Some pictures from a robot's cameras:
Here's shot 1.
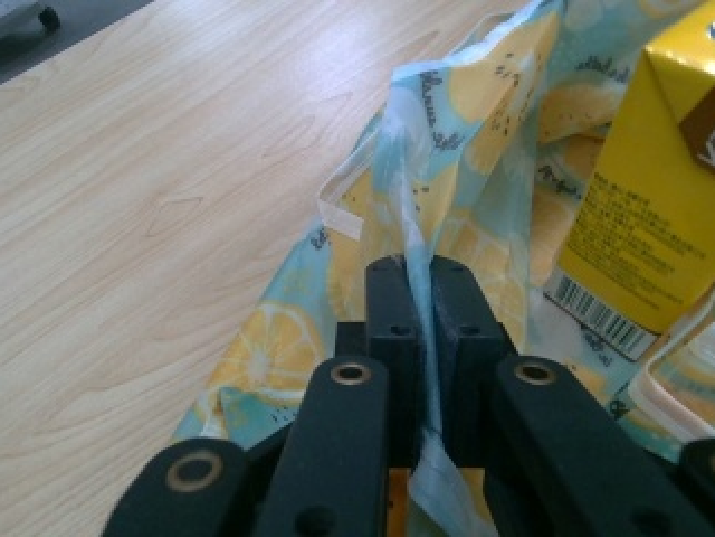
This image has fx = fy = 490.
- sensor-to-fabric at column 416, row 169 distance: 5.0 inches
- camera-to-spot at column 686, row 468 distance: 2.2 inches
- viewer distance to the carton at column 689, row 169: 4.2 inches
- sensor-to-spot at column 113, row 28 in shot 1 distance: 13.3 inches
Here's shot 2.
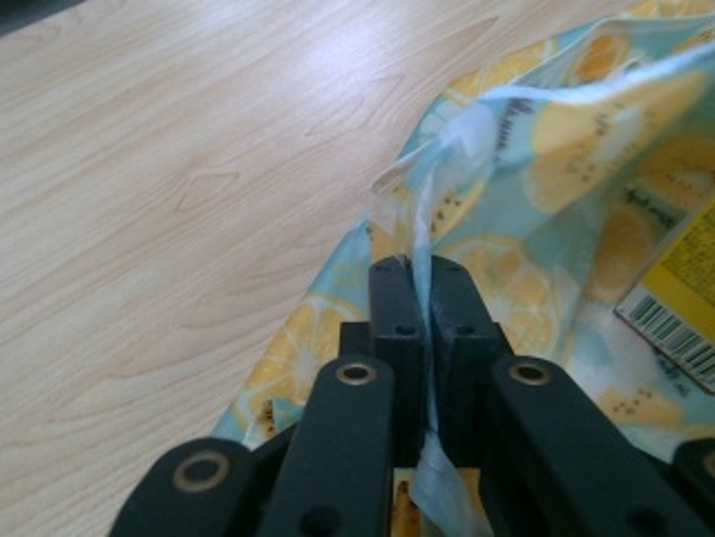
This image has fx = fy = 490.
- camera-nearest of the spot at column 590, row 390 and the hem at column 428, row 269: the hem at column 428, row 269
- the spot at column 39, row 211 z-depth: 8.6 inches
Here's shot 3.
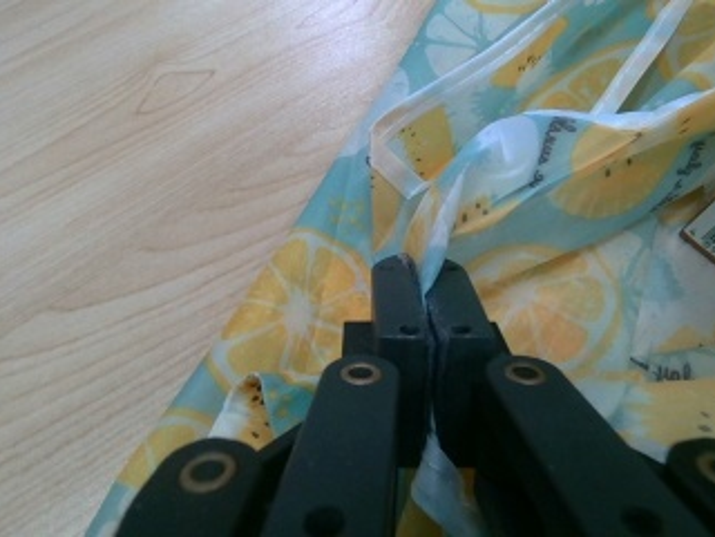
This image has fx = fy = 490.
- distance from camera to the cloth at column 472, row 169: 4.3 inches
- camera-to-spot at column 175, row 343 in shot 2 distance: 7.1 inches
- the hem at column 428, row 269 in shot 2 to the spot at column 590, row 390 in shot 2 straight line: 3.7 inches
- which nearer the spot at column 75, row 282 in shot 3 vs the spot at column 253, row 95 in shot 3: the spot at column 75, row 282 in shot 3
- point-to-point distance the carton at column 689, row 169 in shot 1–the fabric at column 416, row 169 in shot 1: 2.5 inches
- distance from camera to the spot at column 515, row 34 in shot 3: 6.4 inches
